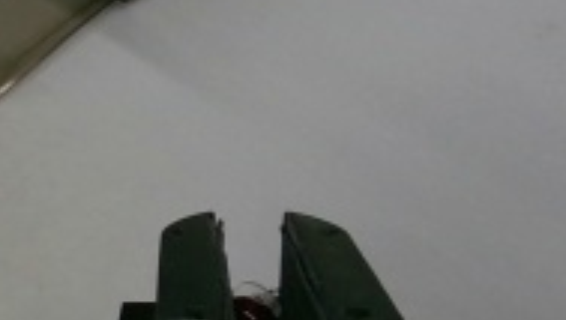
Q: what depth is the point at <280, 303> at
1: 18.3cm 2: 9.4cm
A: 2
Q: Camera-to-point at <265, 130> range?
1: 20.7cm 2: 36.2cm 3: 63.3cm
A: 1
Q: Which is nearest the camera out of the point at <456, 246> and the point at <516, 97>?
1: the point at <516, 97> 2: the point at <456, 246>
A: 2
